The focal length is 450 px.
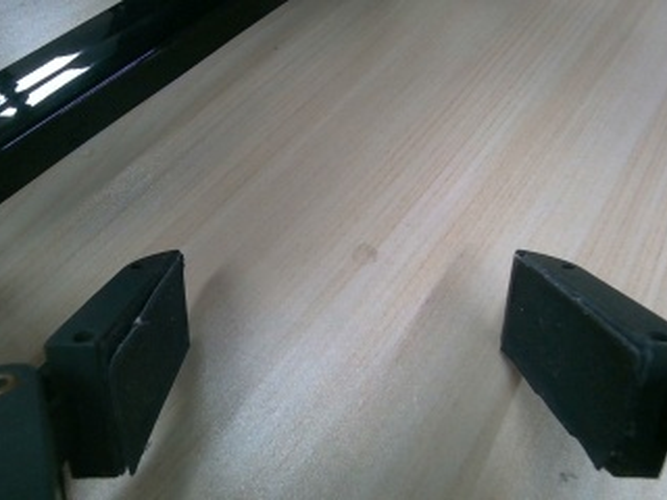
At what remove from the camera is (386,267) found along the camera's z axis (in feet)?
0.38

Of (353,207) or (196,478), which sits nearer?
(196,478)

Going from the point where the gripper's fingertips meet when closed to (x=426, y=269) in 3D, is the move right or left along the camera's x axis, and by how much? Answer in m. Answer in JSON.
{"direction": "right", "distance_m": 0.021}

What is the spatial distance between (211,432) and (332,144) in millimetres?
84

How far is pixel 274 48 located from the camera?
152 mm

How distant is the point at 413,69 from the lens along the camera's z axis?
0.15 metres

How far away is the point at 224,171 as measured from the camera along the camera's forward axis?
126 millimetres

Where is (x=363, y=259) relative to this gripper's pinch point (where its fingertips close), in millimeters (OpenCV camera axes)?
(6, -5, 2)

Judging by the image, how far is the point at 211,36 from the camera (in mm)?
147

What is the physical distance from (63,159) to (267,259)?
0.07 meters

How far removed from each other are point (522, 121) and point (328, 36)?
0.232 feet

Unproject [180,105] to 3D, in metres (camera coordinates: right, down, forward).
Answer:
(-0.048, -0.045, 0.137)

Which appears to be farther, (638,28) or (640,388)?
(638,28)

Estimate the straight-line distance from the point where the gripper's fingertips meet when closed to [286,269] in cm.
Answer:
1.4

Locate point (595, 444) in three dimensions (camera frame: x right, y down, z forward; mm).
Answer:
(37, 28, 67)

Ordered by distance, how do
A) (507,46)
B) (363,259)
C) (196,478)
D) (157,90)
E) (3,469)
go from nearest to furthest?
(3,469)
(196,478)
(363,259)
(157,90)
(507,46)

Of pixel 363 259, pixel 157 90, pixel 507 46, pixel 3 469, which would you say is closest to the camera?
pixel 3 469

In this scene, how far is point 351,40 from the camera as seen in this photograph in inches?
6.17

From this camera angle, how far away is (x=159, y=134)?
131 mm

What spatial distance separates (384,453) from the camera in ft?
0.31

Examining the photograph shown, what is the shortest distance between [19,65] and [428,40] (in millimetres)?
129

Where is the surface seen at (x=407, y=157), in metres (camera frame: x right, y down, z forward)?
(0.021, -0.027, 0.133)

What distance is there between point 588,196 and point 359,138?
0.216 ft

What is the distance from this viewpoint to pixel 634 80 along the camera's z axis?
155 millimetres

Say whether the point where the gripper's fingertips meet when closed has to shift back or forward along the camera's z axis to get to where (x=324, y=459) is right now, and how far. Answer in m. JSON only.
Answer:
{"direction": "back", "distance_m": 0.021}

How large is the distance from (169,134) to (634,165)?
0.14 m

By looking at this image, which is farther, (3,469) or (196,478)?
(196,478)
